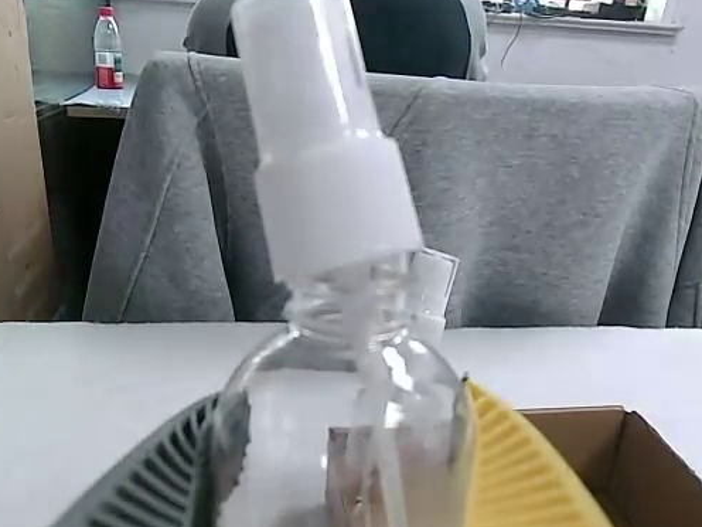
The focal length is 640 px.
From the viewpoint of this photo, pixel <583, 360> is 469 millimeters away.
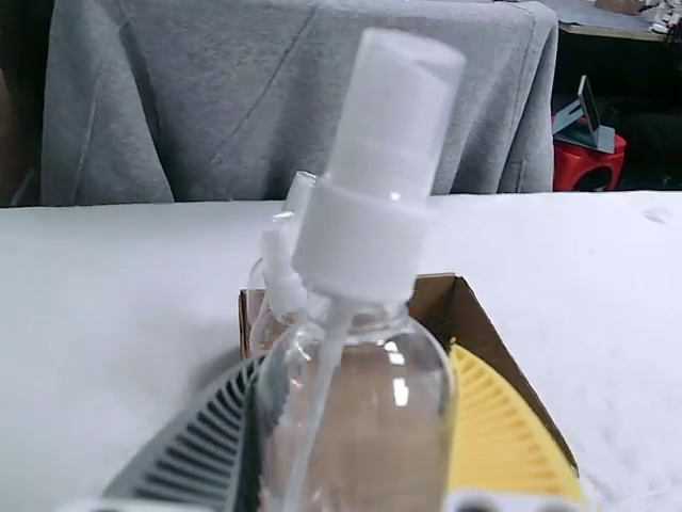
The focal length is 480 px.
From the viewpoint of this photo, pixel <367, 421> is 88 millimeters away.
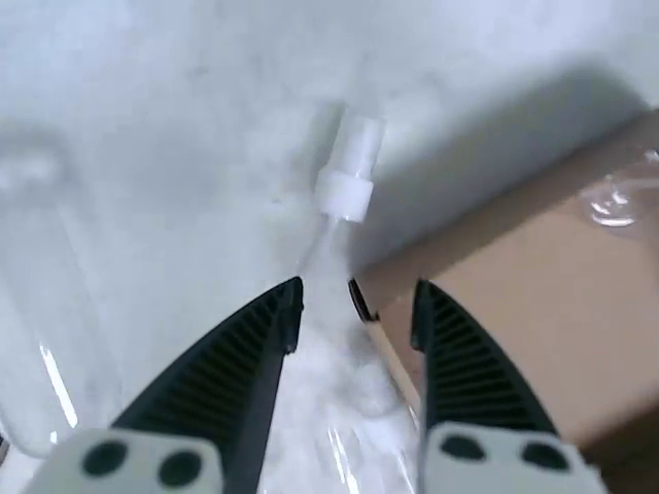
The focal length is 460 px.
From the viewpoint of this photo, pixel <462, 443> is 77 millimeters away.
